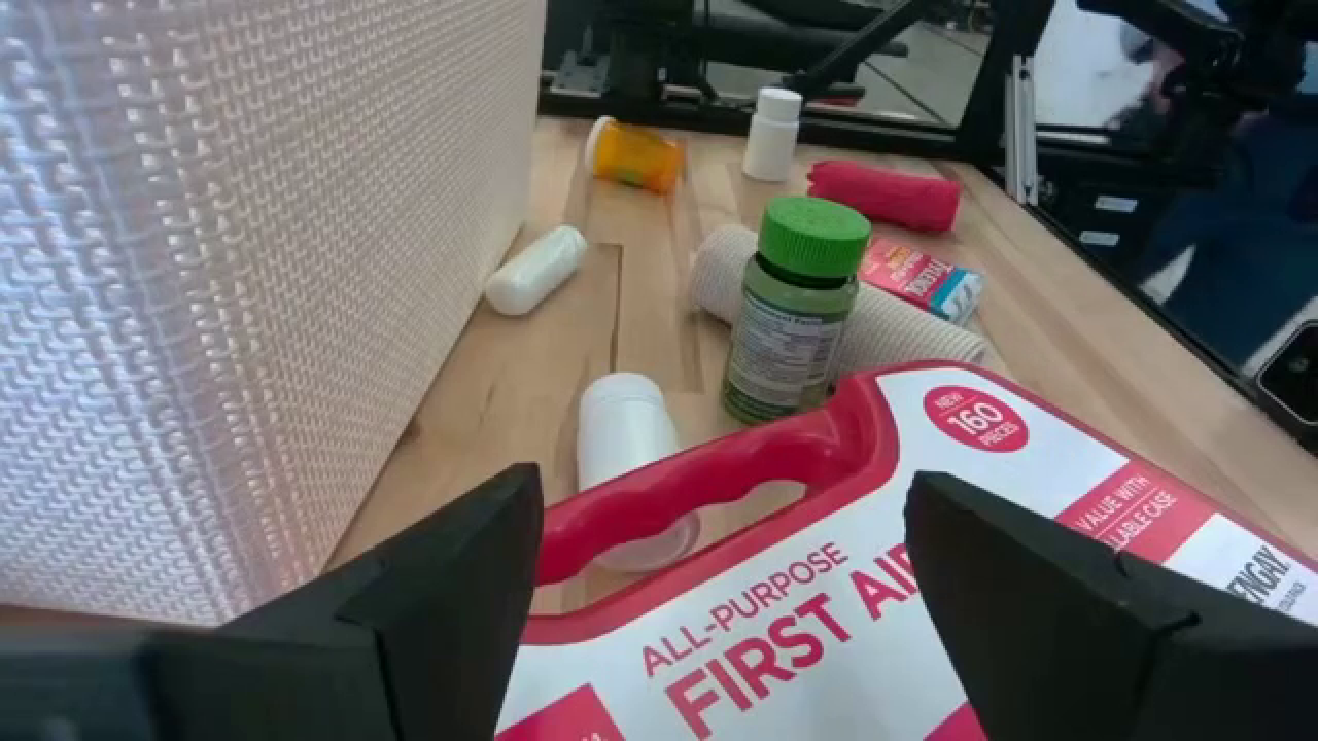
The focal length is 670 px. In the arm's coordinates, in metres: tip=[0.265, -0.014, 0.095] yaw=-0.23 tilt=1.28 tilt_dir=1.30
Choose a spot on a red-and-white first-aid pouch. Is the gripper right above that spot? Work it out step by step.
Red-and-white first-aid pouch: pixel (771, 641)
Going straight down, the gripper lands at: (686, 653)
Offset right in the image ≈ 0.018 m
Offset up in the image ≈ 0.004 m
Image right, in the arm's axes = (cos(yaw), sin(yaw)) = (cos(-0.23), sin(-0.23)) = (0.974, -0.228)
Image up, in the arm's axes = (-sin(yaw), cos(yaw)) = (0.228, 0.974)
Move = offset right × image right + offset up × image up = 0.018 × (0.974, -0.228) + 0.004 × (0.228, 0.974) = (0.018, 0.000) m
New position = tip + move = (0.265, -0.014) + (0.018, 0.000) = (0.283, -0.014) m
Length of the move = √(0.018² + 0.000²) = 0.018 m
Lined up (within 0.02 m)? 0.018 < 0.02, so yes
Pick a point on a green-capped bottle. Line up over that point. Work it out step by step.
Green-capped bottle: pixel (798, 287)
Going straight down, the gripper lands at: (686, 653)
Offset right in the image ≈ 0.062 m
Offset up in the image ≈ 0.206 m
Image right, in the arm's axes = (cos(yaw), sin(yaw)) = (cos(-0.23), sin(-0.23)) = (0.974, -0.228)
Image up, in the arm's axes = (-sin(yaw), cos(yaw)) = (0.228, 0.974)
Move = offset right × image right + offset up × image up = 0.062 × (0.974, -0.228) + 0.206 × (0.228, 0.974) = (0.107, 0.187) m
New position = tip + move = (0.265, -0.014) + (0.107, 0.187) = (0.372, 0.173) m
Length of the move = √(0.107² + 0.187²) = 0.215 m
Lined up already (within 0.02 m)? 0.215 ≥ 0.02, so no
